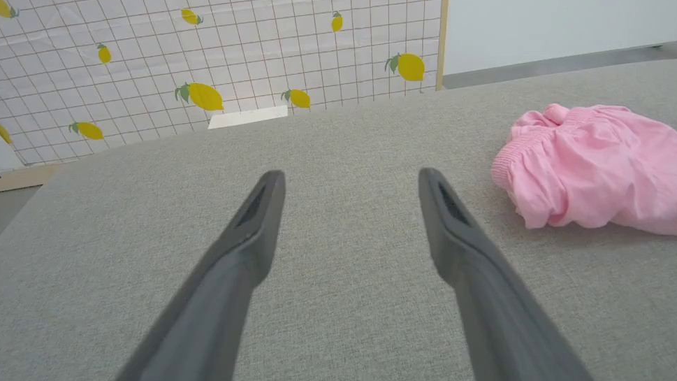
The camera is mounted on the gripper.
Question: How much farther than the surface at <641, 301> is the surface at <161, 49> from the camera?
1: 125.8 cm
2: 58.5 cm
Answer: 2

Question: What is the range offset of the surface at <437, 40> behind the surface at <365, 353>?
1: 69.2 cm
2: 119.9 cm
Answer: 1

Question: Give the 3D distance separating the surface at <161, 49> and the surface at <641, 301>.
1: 97.6 cm
2: 162.7 cm
Answer: 1

